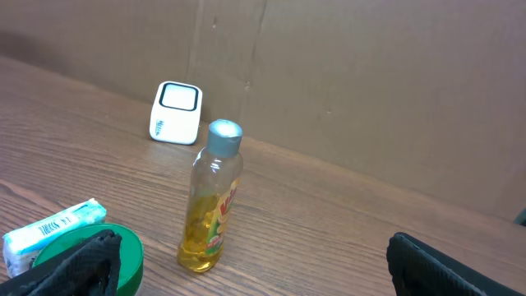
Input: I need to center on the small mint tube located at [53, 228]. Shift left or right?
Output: Confirmed: left.
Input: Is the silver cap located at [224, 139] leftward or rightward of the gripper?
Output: Left, no doubt.
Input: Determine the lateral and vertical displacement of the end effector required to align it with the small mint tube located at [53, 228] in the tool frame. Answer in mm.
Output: The gripper should go 182 mm left and 91 mm down.
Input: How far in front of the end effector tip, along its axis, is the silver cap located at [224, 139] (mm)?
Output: Looks like 141 mm.
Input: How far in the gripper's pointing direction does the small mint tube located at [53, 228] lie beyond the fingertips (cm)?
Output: 10.8 cm more.
